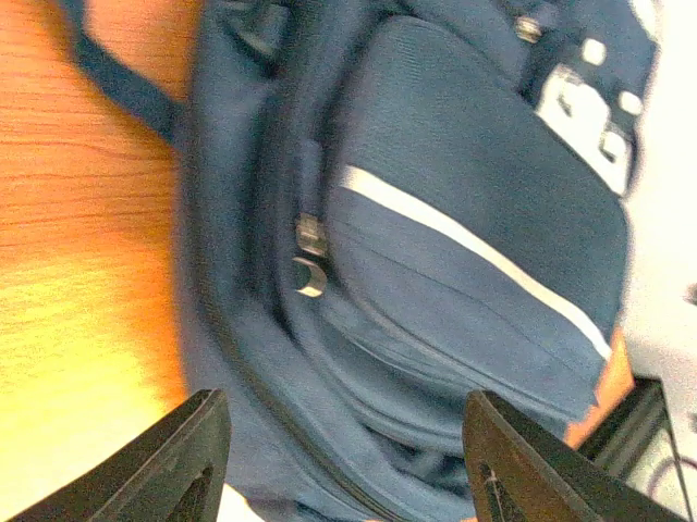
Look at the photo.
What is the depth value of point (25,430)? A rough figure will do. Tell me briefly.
About 17 centimeters from the camera.
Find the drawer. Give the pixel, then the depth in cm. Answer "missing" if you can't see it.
missing
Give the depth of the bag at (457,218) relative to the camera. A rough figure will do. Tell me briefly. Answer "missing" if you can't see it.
19 centimeters from the camera.
